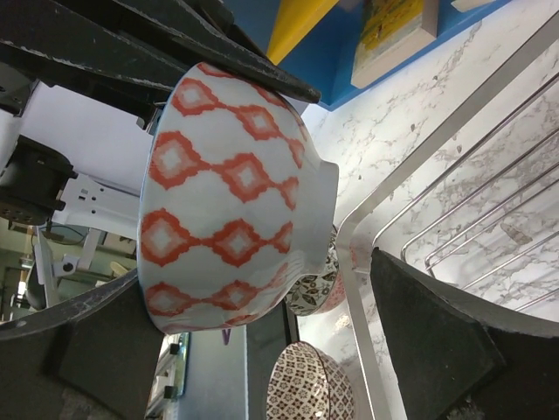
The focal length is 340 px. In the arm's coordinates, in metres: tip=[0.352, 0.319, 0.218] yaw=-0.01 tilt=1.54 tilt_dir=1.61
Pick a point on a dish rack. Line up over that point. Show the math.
Dish rack: pixel (546, 35)
Where the gripper would land: (518, 336)
Error right in the picture ≈ 0.117 m
Error up in the picture ≈ 0.107 m
Picture right, in the arm's axes = (cos(yaw), sin(yaw)) = (cos(-0.01), sin(-0.01)) = (1.000, -0.010)
Picture up, in the arm's axes = (-sin(yaw), cos(yaw)) = (0.010, 1.000)
Move = error right * picture right + error up * picture up = 0.117 * (1.000, -0.010) + 0.107 * (0.010, 1.000) = (0.118, 0.106) m
New position = tip + move = (0.352, 0.319) + (0.118, 0.106) = (0.470, 0.425) m
Length of the move = sqrt(0.118^2 + 0.106^2) = 0.159 m
Lined up before moving (within 0.02 m)? 0.159 >= 0.02, so no
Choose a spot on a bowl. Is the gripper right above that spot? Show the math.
Bowl: pixel (231, 229)
Where the gripper would land: (518, 336)
Error right in the picture ≈ 0.031 m (as if seen from straight overhead; perspective puts the point's pixel left of the landing spot)
Error up in the picture ≈ -0.016 m (as if seen from straight overhead; perspective puts the point's pixel above the landing spot)
Picture right, in the arm's axes = (cos(yaw), sin(yaw)) = (cos(-0.01), sin(-0.01)) = (1.000, -0.010)
Picture up, in the arm's axes = (-sin(yaw), cos(yaw)) = (0.010, 1.000)
Move = error right * picture right + error up * picture up = 0.031 * (1.000, -0.010) + (-0.016) * (0.010, 1.000) = (0.031, -0.016) m
New position = tip + move = (0.352, 0.319) + (0.031, -0.016) = (0.383, 0.303) m
Length of the move = sqrt(0.031^2 + (-0.016)^2) = 0.035 m
Lined up (within 0.02 m)? 0.035 >= 0.02, so no
